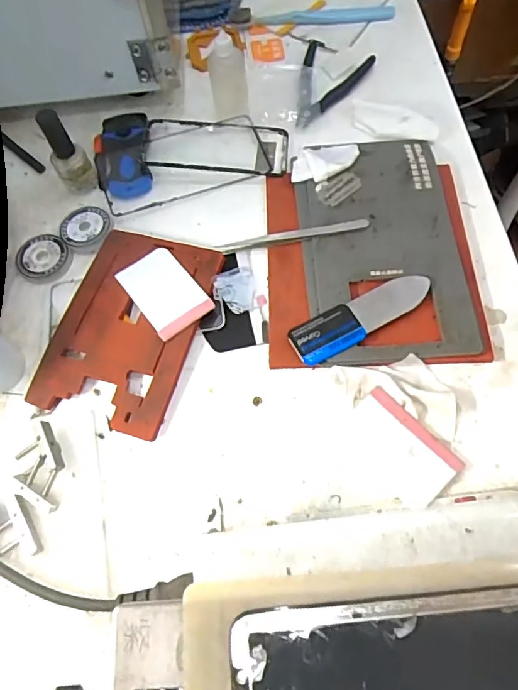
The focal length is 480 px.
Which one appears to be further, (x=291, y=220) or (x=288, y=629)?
(x=291, y=220)

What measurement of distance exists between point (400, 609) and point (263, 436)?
0.639 feet

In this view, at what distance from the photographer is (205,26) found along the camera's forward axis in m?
0.547

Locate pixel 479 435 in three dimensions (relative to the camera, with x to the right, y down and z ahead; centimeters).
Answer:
(16.0, 6.6, 35.0)

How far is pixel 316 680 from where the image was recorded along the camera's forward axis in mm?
164

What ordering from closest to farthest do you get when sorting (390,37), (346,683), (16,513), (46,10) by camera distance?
1. (346,683)
2. (16,513)
3. (46,10)
4. (390,37)

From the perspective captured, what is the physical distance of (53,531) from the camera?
0.329m

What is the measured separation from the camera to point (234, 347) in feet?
1.265

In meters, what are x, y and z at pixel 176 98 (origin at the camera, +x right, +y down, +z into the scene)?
(-0.087, -0.260, 0.507)

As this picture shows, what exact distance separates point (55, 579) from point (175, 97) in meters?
0.458

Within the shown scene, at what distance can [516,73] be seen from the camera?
2.556 feet

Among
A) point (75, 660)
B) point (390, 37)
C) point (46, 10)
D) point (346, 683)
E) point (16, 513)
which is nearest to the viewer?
point (346, 683)

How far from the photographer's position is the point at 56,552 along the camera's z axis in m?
0.323

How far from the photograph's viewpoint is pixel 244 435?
1.179ft

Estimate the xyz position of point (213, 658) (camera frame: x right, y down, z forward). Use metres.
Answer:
(-0.016, 0.111, 0.170)

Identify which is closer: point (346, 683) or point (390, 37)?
point (346, 683)

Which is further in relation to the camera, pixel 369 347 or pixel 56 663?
pixel 369 347

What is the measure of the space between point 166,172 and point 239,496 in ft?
1.012

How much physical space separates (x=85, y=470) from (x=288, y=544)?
0.174 metres

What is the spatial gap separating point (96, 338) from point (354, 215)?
0.241 m

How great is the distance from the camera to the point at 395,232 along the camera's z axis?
1.351 feet

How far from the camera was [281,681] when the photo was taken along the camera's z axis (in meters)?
0.164

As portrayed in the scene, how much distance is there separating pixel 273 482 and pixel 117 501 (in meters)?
0.112
